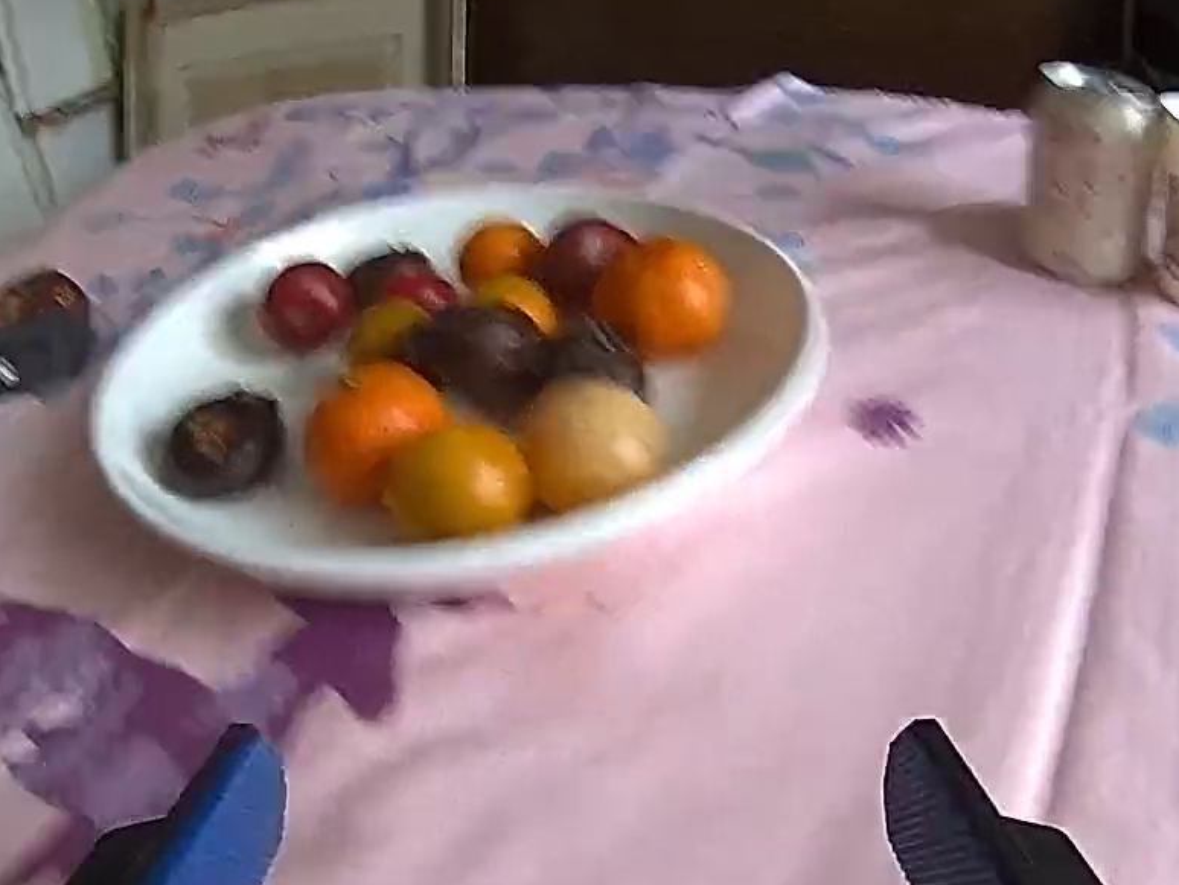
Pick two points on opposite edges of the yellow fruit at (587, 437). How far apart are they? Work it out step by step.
Actual size ~ 3.7 cm
Endpoints: (526, 458), (655, 415)
Apparent size = sqrt((655 - 526)**2 + (458 - 415)**2) = 136 px
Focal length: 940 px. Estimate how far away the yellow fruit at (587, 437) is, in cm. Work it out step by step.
Depth = focal length * actual size / apparent size = 940 * 3.7 / 136 = 25.6 cm
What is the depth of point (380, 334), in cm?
30.6
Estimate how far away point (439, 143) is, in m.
0.575
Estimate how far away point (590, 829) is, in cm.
20.0
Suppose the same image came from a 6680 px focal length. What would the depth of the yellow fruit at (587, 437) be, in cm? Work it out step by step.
Depth = focal length * actual size / apparent size = 6680 * 3.7 / 136 = 181.7 cm
